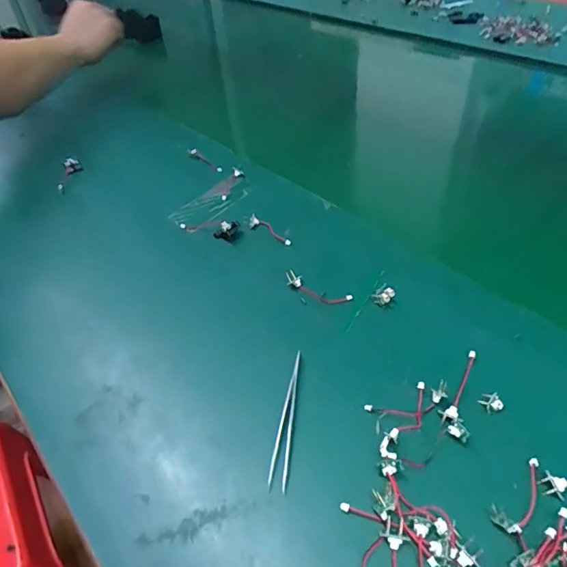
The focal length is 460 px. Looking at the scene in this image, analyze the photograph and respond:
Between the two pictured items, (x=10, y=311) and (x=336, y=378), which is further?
(x=10, y=311)

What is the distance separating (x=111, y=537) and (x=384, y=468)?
171 mm

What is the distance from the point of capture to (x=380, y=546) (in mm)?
260

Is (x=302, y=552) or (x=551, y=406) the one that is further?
(x=551, y=406)

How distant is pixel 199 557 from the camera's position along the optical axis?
267 millimetres

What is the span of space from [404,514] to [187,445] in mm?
147

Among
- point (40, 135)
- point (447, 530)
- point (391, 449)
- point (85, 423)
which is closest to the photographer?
point (447, 530)

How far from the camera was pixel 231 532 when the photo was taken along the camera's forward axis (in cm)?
27.4

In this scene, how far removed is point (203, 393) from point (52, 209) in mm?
468

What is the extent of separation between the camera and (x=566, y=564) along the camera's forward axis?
24.0cm

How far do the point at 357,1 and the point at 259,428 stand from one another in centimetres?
138.1

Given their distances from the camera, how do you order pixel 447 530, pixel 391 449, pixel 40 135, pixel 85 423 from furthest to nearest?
pixel 40 135 > pixel 85 423 > pixel 391 449 > pixel 447 530

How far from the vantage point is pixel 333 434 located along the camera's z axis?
1.021 feet

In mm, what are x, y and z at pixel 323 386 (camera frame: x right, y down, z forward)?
(30, 76, 342)

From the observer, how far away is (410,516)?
267 mm

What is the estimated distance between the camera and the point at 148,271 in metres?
0.837

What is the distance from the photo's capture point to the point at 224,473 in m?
0.300

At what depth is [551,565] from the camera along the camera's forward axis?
0.239m

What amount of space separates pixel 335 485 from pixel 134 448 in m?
0.140

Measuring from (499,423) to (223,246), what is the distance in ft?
1.023

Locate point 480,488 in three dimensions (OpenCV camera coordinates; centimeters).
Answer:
(11.9, 12.3, 27.8)

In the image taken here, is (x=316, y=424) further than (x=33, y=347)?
No

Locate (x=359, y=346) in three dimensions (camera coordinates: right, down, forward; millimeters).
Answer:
(61, 50, 368)
